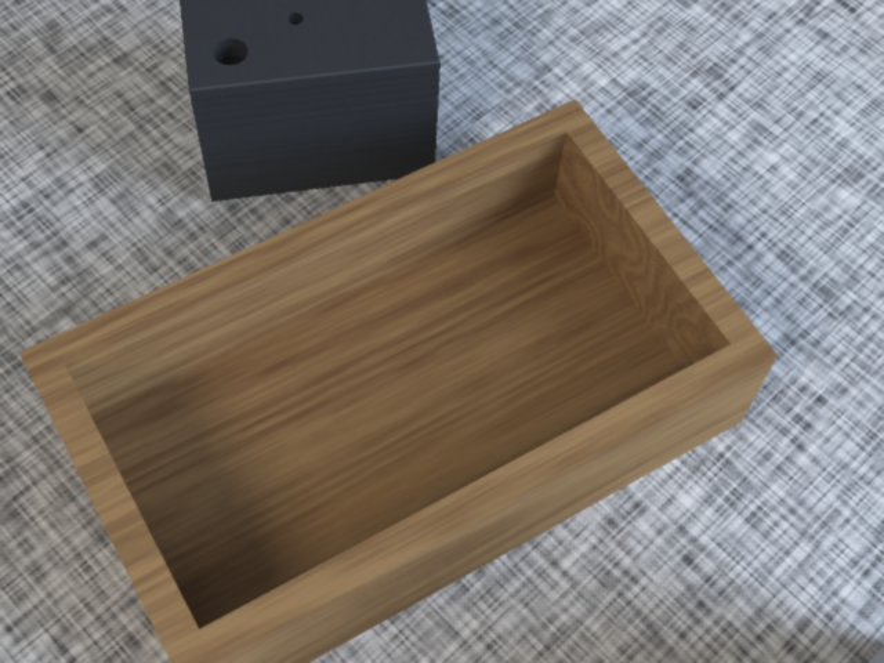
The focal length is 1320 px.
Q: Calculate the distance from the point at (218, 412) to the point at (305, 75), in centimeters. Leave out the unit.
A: 9.4
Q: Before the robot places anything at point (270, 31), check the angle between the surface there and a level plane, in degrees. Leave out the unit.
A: 0
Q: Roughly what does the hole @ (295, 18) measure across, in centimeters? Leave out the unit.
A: 0.4
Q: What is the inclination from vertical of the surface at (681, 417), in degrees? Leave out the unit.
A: 0
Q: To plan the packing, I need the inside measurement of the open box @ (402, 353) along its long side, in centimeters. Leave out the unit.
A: 14.8
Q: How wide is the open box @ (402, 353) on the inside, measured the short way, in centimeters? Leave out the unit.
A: 7.7
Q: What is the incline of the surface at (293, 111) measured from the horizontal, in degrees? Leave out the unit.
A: 90
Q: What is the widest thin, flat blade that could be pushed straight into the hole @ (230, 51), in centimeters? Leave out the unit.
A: 1.0
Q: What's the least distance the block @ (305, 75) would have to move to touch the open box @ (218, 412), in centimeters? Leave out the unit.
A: 2.1
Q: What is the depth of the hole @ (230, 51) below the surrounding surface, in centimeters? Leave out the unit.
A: 0.7
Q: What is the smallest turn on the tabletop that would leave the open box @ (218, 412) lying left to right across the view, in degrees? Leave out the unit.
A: 30
